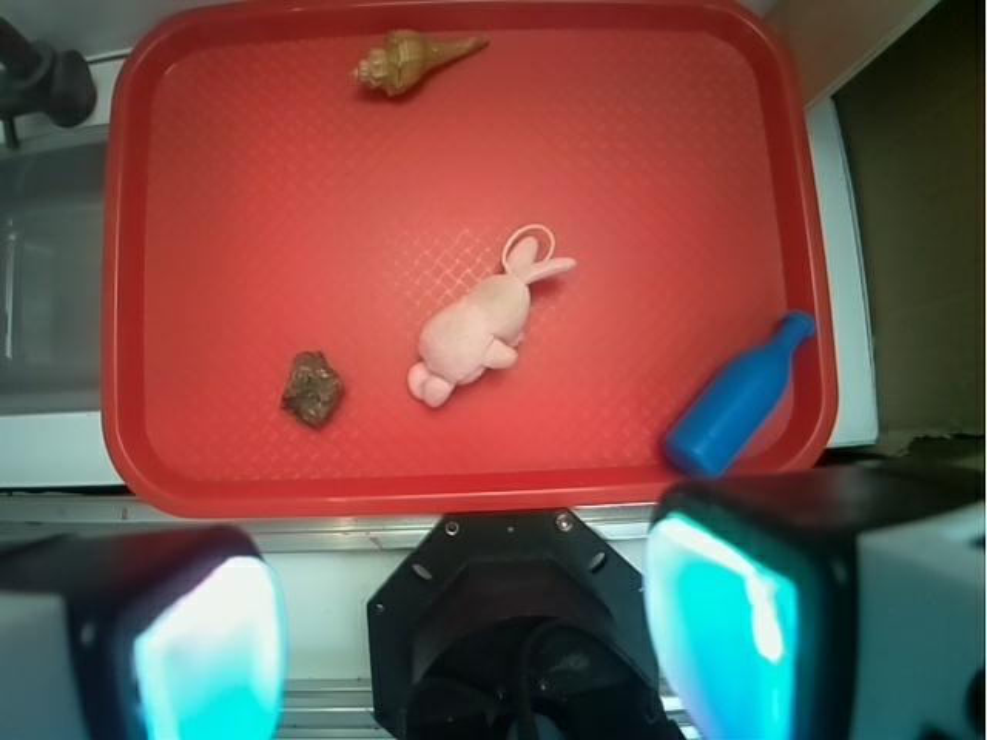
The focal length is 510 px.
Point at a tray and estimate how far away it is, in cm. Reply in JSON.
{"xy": [187, 232], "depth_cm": 28.8}
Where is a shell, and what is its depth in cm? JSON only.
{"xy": [410, 59], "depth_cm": 27.7}
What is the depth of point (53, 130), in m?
0.294
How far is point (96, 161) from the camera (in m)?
0.293
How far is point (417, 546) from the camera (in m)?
0.255
